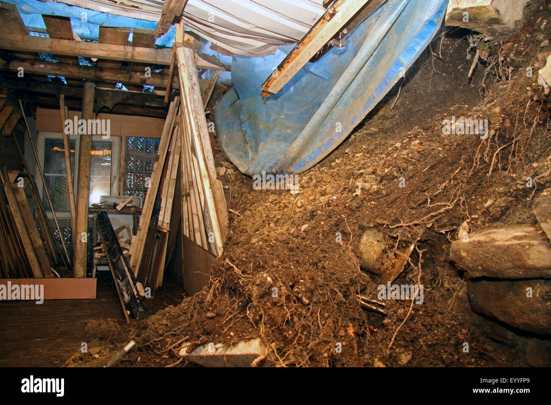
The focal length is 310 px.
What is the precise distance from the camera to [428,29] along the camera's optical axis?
2150 millimetres

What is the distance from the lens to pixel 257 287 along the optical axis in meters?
2.00

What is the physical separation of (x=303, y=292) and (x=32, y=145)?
6.05 meters

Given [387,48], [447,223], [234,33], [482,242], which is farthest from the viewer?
[234,33]

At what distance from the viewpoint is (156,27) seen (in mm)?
3645

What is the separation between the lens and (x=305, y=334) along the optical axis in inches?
73.2

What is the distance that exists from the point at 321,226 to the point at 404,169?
0.70 meters

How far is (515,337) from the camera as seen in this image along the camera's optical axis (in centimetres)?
166

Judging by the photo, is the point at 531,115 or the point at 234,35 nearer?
the point at 531,115

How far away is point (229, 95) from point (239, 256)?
2541 mm

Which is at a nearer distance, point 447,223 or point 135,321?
point 447,223

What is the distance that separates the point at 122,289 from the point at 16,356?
3.69ft

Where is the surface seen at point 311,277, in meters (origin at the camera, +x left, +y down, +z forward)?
(-0.23, 0.48, 1.99)

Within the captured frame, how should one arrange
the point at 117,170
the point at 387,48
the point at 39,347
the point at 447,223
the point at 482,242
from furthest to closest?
the point at 117,170 → the point at 39,347 → the point at 387,48 → the point at 447,223 → the point at 482,242

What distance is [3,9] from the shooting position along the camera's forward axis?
10.8 ft

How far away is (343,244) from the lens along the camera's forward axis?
211 centimetres

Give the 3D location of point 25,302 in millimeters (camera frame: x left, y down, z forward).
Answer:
(3208, 1280, 4008)

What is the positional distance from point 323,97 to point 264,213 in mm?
1265

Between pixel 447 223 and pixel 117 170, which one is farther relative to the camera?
pixel 117 170

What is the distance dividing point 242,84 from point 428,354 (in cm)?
333

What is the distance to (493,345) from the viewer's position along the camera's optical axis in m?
1.72

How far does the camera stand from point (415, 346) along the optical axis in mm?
1833

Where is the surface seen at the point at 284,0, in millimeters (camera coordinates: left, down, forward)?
(-75, -1740, 2688)
